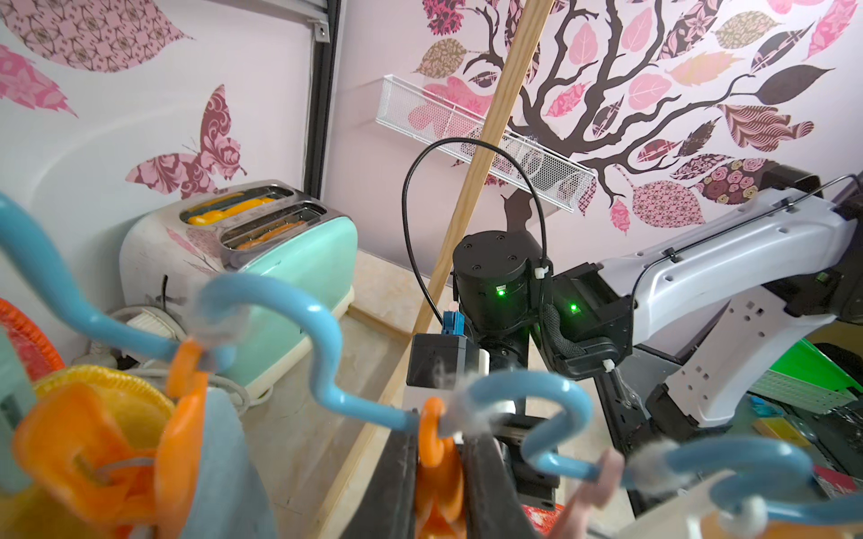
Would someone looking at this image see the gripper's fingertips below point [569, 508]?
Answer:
nope
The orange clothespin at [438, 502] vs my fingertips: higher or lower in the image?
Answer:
lower
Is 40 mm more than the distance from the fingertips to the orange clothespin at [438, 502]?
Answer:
yep
